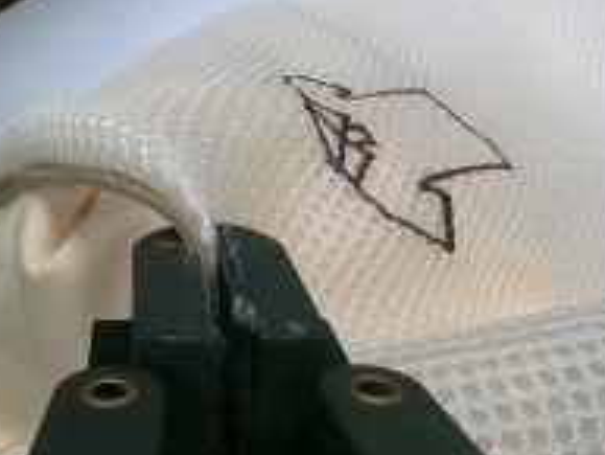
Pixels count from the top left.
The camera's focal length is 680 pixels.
- Camera-to-spot at pixel 327,265 range?
1. 47.2cm
2. 30.6cm
3. 12.8cm
4. 19.8cm
- 4.
- Which sits further from the lens, the spot at pixel 587,4 or the spot at pixel 214,378?
1. the spot at pixel 214,378
2. the spot at pixel 587,4
- 2.
- please estimate depth for the spot at pixel 590,400
1. 13.3cm
2. 7.2cm
- 1.
- Not the pixel distance, the real one: how far is the spot at pixel 587,4 from the spot at pixel 327,265?
1. 11.1cm
2. 19.2cm
3. 33.2cm
- 2.
